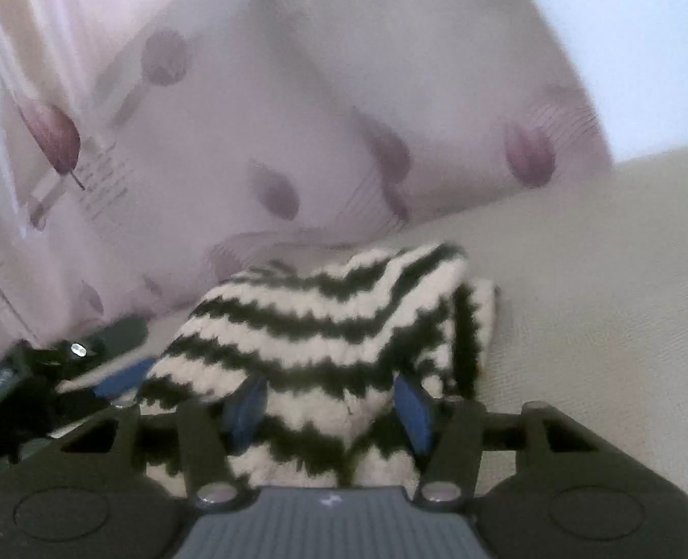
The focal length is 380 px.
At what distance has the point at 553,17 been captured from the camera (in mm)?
273

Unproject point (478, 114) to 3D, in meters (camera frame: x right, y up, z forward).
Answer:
(0.138, 0.168, 0.344)

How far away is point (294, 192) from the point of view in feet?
1.501

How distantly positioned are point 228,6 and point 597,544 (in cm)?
50.0

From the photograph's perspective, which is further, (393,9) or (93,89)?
(93,89)

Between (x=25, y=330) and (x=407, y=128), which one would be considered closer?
(x=407, y=128)

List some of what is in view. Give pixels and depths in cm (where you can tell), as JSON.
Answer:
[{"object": "garment", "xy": [324, 327]}, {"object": "beige cushion", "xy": [615, 307], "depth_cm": 19.4}]

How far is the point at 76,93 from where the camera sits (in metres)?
0.403

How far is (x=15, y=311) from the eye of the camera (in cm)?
66.5

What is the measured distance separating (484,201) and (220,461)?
0.390 metres

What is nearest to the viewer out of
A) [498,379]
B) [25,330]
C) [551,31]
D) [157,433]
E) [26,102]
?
[157,433]

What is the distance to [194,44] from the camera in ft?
1.232

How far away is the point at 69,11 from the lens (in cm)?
34.0

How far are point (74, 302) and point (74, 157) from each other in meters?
0.396

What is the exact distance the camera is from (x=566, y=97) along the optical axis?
31.3cm

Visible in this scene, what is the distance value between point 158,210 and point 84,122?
185 mm

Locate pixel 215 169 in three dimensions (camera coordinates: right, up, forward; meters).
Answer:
(-0.167, 0.145, 0.463)

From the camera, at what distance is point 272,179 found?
45.5 cm
